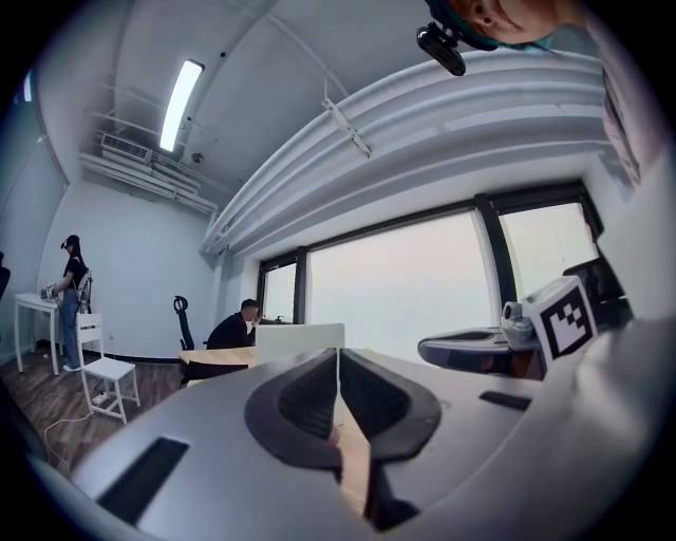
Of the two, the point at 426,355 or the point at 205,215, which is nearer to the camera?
the point at 426,355

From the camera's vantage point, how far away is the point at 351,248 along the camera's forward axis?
146.1 cm

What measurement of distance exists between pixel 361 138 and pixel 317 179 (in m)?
0.414

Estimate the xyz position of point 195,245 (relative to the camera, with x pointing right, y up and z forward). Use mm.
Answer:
(-2440, 423, 2251)

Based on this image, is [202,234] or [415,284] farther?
[202,234]

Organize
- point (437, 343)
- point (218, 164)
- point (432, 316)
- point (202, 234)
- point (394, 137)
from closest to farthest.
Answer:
1. point (437, 343)
2. point (394, 137)
3. point (432, 316)
4. point (218, 164)
5. point (202, 234)

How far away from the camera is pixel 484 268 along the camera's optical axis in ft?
2.626

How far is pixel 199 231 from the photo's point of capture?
2.307 m

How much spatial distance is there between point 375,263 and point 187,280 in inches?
114.08

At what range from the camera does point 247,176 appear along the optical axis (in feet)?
7.510

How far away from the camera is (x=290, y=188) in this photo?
1.125m

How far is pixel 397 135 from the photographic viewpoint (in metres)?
0.704

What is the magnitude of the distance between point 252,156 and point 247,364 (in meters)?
2.635

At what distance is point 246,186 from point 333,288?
3.808 feet

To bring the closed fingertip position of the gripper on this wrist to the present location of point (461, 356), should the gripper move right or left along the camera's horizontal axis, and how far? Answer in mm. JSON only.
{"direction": "right", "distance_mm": 116}

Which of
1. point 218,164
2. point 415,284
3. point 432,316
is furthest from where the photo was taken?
point 218,164

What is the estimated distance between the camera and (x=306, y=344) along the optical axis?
1.237ft

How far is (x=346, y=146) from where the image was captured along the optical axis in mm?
800

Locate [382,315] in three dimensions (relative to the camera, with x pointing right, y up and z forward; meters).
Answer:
(0.356, -0.346, 1.159)

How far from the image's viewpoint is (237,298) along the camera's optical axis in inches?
77.98

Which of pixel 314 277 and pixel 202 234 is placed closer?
pixel 314 277

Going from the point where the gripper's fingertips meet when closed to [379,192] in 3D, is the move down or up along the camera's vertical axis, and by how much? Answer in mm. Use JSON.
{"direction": "up", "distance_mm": 570}

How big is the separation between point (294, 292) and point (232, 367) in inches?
38.99

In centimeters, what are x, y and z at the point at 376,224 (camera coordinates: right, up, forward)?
(33.8, 37.7, 127.8)

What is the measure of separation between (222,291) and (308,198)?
83.10 inches

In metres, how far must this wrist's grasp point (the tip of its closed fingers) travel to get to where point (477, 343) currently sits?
0.137

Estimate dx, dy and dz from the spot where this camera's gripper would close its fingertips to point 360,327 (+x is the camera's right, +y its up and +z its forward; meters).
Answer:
(0.194, -0.413, 1.141)
